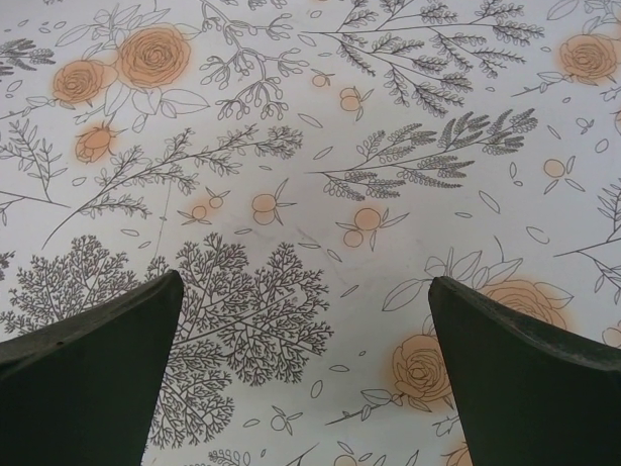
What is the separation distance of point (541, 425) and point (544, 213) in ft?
0.404

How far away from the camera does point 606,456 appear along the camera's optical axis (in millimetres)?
65

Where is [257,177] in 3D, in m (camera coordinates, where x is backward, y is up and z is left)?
(-0.187, 0.026, 0.025)

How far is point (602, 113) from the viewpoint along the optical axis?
189 mm

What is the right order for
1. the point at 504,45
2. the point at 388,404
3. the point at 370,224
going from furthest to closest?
the point at 504,45
the point at 370,224
the point at 388,404

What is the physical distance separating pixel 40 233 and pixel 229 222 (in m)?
0.090

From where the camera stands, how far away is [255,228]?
7.11 inches

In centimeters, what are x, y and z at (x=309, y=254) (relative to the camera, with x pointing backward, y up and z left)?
(-17.6, -0.9, 0.0)

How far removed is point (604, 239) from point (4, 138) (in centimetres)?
28.9

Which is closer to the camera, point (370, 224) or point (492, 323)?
point (492, 323)

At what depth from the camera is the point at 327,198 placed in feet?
0.600

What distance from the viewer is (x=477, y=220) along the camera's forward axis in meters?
0.177

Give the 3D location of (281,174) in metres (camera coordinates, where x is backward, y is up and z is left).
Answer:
(-0.187, 0.028, 0.014)

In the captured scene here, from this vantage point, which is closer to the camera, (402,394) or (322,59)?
(402,394)

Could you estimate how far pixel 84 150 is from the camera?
19.6cm

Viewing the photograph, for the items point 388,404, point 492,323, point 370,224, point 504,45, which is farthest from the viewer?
point 504,45

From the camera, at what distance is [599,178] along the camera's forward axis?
0.180m

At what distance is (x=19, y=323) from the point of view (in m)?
0.173

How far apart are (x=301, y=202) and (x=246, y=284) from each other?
0.044 meters

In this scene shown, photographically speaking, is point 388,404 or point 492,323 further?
point 388,404

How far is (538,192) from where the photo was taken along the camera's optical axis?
179 mm

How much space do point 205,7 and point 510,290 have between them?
0.211m

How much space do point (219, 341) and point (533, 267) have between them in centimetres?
13.8
